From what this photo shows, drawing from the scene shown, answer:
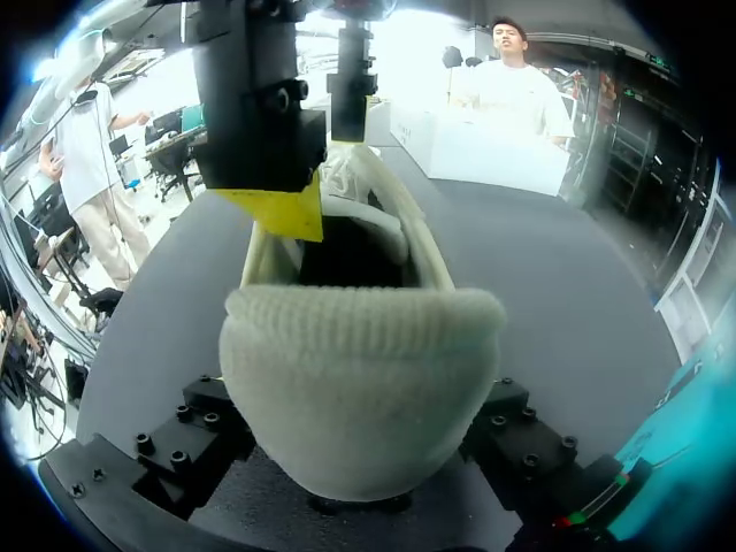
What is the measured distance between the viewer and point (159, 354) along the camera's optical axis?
0.136 m

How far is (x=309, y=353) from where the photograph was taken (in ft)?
0.149

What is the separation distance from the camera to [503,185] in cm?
34.3

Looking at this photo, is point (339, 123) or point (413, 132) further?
point (413, 132)

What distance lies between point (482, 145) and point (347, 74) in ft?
0.932

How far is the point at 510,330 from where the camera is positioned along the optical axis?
0.153m

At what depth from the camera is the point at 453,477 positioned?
3.50 inches

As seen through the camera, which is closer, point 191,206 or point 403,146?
point 191,206

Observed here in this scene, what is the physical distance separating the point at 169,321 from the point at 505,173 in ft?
1.602

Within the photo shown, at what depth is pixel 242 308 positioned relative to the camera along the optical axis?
5.0 cm

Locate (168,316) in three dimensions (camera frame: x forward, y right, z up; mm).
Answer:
(163, -168, -33)

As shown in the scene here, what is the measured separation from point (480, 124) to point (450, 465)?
388 mm

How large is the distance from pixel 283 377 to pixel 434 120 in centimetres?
36.6

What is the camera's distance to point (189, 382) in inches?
4.91

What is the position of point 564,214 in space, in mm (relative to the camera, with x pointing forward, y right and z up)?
(293, 346, 109)

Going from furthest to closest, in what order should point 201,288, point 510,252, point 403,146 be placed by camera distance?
1. point 403,146
2. point 510,252
3. point 201,288

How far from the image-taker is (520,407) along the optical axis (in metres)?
0.061

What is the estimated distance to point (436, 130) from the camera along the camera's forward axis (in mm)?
286

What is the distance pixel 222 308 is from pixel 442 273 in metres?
0.166

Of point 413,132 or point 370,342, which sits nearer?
point 370,342

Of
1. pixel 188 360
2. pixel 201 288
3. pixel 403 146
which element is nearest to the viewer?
pixel 188 360

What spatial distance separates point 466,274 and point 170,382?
0.819 ft

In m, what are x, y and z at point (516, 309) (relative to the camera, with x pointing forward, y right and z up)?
(0.166, 0.127, -0.025)
